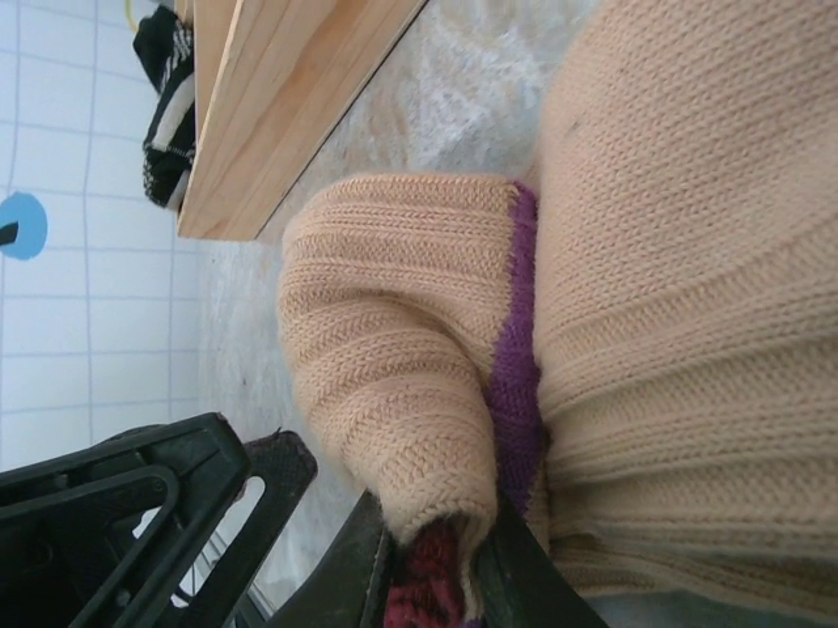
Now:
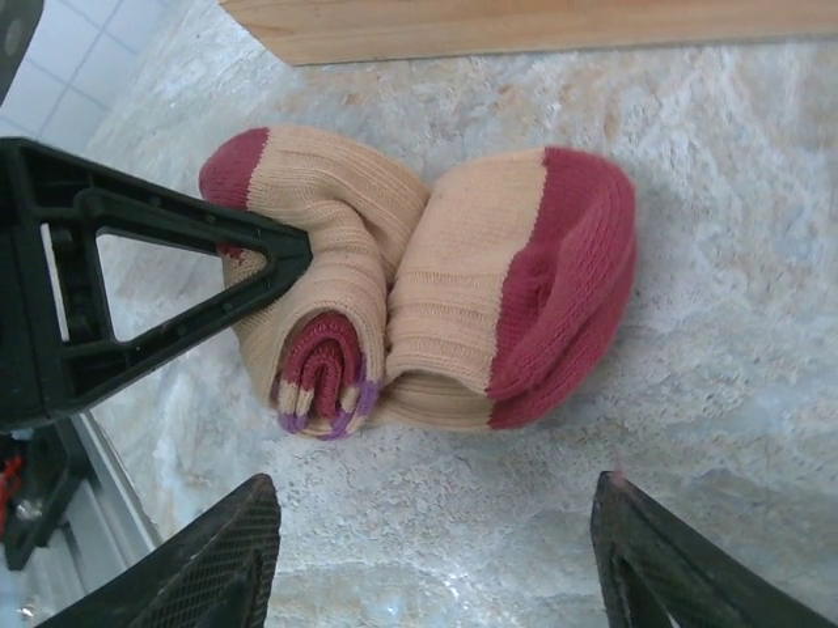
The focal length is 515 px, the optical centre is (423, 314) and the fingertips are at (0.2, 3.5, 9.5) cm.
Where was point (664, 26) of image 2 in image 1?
[381, 28]
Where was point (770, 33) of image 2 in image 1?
out of view
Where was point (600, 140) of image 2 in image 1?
[401, 141]
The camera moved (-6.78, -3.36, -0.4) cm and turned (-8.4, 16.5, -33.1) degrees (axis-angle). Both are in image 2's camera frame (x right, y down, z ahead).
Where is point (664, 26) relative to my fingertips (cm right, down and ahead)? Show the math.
Same point in image 1: (381, 28)
Lens distortion: small
Without the rotation = (381, 28) rotated by (8.4, -16.5, 33.1) degrees = (433, -100)
Disparity in x = 433 - 664 = -231 px
Pixels from centre = 433 - 423 = 10 px
Depth = (focal length × move right - pixels from centre × move ahead) / disparity = (515 × (-6.78) - 10 × (-0.4)) / (-231) = (-3491.7 - (-4)) / (-231) = -3487.7 / (-231) = 15.1 cm
Right of the camera ≈ 7.2 cm
Down from the camera ≈ -8.6 cm
Offset = (right, down, depth) - fingertips = (7.2, -8.6, 15.1) - (0.2, 3.5, 9.5) = (7.0, -12.1, 5.6) cm
If I closed now, would that point be between the fingertips? no
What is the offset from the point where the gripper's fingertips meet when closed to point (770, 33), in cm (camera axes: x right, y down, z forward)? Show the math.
Same point in image 1: out of view, so can't triangulate
Depth by eye ≈ 13.6 cm
Right of the camera ≈ 9.3 cm
Down from the camera ≈ -7.6 cm
Offset = (right, down, depth) - fingertips = (9.3, -7.6, 13.6) - (0.2, 3.5, 9.5) = (9.1, -11.1, 4.1) cm
If I closed now, would that point be between the fingertips? no
